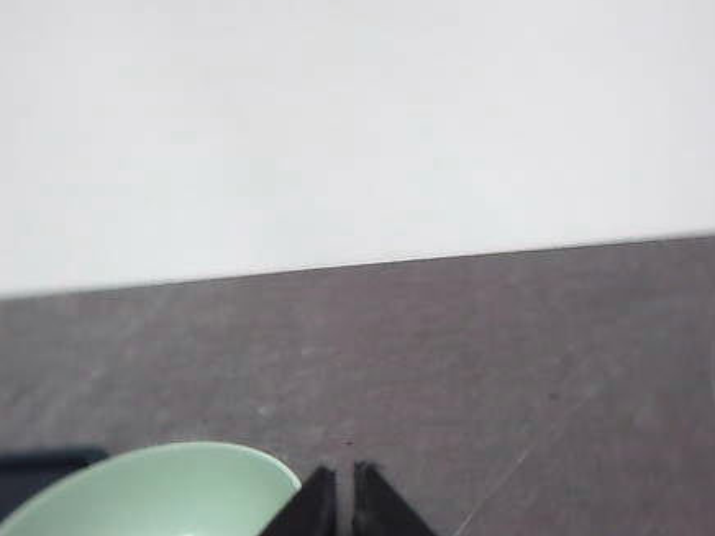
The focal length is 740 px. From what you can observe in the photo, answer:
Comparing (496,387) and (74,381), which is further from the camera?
(74,381)

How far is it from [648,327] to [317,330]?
25.3 centimetres

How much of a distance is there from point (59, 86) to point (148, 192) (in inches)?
4.94

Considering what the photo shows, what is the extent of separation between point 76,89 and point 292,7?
22.1cm

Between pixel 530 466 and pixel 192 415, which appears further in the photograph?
pixel 192 415

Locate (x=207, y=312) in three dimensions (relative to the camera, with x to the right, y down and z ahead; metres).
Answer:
(-0.138, 0.041, 0.677)

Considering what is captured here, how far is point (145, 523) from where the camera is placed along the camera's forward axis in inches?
14.12

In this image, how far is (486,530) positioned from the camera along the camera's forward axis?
355mm

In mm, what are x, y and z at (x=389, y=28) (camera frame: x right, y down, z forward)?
(28, -213, 677)

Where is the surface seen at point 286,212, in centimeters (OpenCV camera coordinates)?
(-7.1, -5.5, 73.9)

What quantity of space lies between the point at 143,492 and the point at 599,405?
0.884 feet

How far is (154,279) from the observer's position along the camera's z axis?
773 millimetres

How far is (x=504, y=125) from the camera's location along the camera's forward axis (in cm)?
69.7

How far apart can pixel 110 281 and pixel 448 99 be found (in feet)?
1.283

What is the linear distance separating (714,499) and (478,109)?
0.427 meters

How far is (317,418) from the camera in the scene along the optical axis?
1.555 ft

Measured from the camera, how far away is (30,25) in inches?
27.36

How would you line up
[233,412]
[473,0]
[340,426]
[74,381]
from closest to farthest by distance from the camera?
1. [340,426]
2. [233,412]
3. [74,381]
4. [473,0]

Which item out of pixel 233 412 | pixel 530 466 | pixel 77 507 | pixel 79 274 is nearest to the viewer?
pixel 77 507

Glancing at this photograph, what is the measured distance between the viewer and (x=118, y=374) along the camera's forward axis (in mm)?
570

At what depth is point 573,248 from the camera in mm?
724

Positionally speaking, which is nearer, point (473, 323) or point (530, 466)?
point (530, 466)

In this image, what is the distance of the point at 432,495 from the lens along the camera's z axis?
386 millimetres
